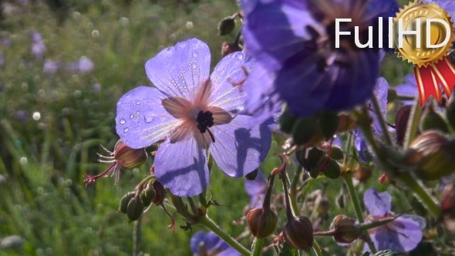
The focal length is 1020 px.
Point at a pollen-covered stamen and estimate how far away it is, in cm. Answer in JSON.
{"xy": [205, 122], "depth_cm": 23.8}
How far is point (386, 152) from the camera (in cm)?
17.5
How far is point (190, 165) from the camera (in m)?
0.233
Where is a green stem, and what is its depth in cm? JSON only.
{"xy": [357, 206], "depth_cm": 27.7}
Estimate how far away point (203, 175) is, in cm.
23.1
